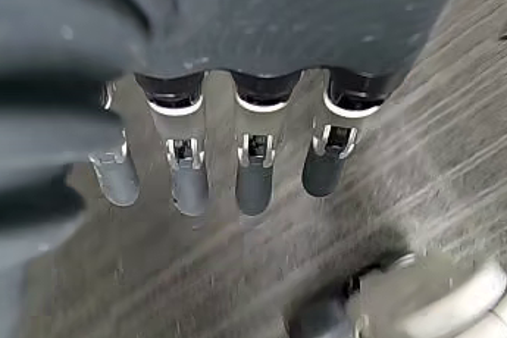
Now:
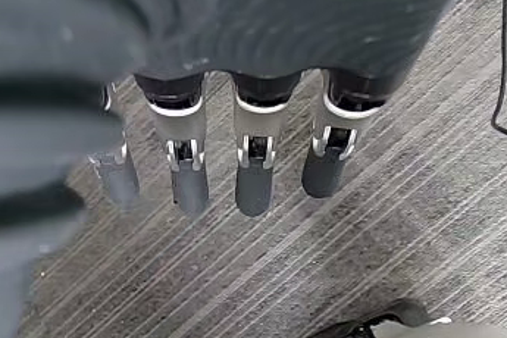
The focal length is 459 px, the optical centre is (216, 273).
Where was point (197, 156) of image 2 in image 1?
on the gripper
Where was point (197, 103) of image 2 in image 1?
on the gripper
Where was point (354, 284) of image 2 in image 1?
[358, 228]
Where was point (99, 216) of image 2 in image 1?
hidden
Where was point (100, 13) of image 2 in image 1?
on the gripper
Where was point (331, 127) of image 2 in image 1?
on the gripper
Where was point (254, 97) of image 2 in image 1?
on the gripper
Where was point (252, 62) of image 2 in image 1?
on the gripper
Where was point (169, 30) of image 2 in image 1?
on the gripper
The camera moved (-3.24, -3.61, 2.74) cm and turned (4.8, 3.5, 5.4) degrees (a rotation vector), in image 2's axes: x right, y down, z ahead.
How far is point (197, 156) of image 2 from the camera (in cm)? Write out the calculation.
Same point in image 1: it moves with the camera, so can't triangulate
Depth by eye ≈ 17.0 cm
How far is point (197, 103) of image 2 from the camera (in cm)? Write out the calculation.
Same point in image 1: it moves with the camera, so can't triangulate
Depth by eye ≈ 13.7 cm
